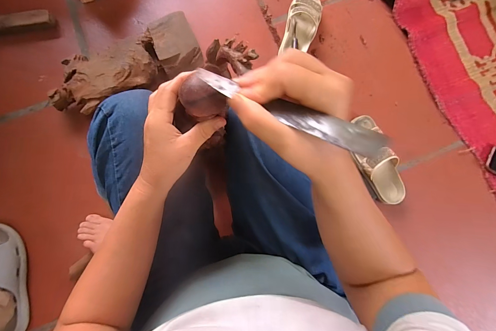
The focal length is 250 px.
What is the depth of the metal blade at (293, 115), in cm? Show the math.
Edges: (198, 77), (388, 145)
Actual span ≈ 16.1 cm
Apparent span = √((388 − 198)² + (145 − 77)²) = 202 px
Depth = focal length × actual span ÷ apparent span = 250 × 16.1 ÷ 202 = 19.9 cm
